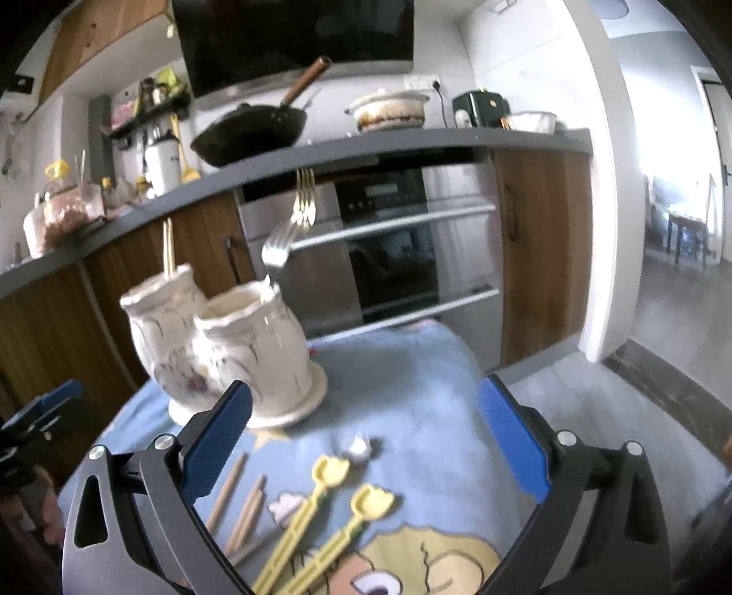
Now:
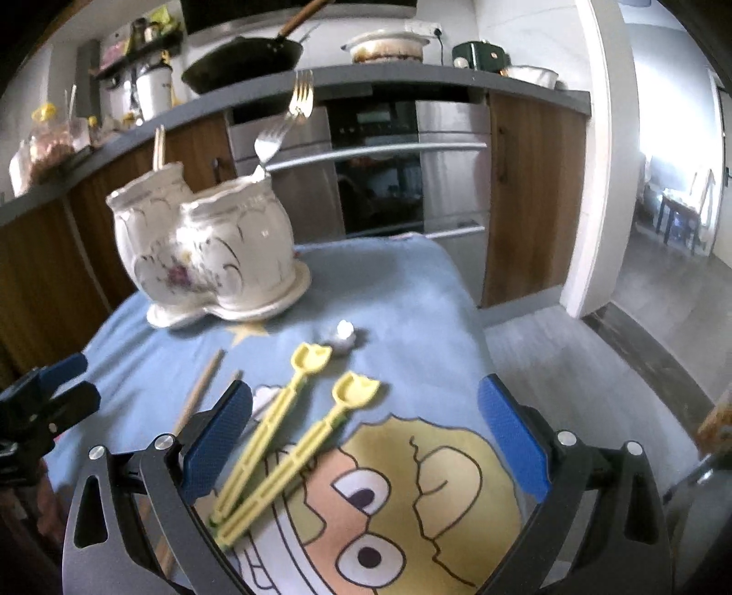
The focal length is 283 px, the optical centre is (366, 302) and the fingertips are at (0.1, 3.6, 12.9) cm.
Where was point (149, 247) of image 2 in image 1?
[167, 356]
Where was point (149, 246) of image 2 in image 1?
[167, 355]
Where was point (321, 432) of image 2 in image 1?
[341, 541]
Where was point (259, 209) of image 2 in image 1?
[271, 329]
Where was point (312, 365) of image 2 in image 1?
[332, 479]
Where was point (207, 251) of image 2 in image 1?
[223, 368]
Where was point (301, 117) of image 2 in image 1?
[306, 222]
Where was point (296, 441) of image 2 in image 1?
[319, 545]
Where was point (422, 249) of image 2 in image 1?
[435, 343]
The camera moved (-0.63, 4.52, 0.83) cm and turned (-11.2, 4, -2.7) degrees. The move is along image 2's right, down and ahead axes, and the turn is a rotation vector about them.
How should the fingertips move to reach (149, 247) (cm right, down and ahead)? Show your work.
Same point in image 1: (167, 356)
Lens distortion: too large to triangulate
Estimated depth: about 17.6 cm
Right of the camera: about -17.6 cm
Down from the camera: about -4.4 cm
Offset = (right, down, depth) - fingertips = (-17.6, -4.4, 17.6) - (0.1, 3.6, 12.9) = (-17.7, -8.0, 4.7) cm
Would the fingertips close on that exact spot? no
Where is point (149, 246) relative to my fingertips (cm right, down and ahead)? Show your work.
Same point in image 1: (167, 355)
Lens distortion: too large to triangulate
Estimated depth: about 17.6 cm
Right of the camera: about -17.6 cm
Down from the camera: about -4.5 cm
Offset = (right, down, depth) - fingertips = (-17.6, -4.5, 17.6) - (0.1, 3.6, 12.9) = (-17.7, -8.1, 4.7) cm
Would the fingertips close on that exact spot? no
